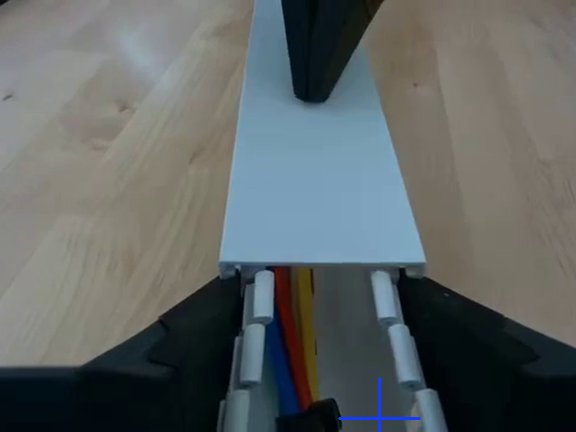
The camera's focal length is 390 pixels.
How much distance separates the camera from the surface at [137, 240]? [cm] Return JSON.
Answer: {"value_cm": 16}
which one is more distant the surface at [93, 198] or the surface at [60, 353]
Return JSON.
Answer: {"value": "surface at [93, 198]"}
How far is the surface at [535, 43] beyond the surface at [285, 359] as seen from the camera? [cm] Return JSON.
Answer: {"value_cm": 17}
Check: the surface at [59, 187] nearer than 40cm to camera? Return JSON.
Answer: {"value": true}
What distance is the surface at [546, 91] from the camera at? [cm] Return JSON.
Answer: {"value_cm": 24}
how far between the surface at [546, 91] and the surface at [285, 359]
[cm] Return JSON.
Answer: {"value_cm": 24}
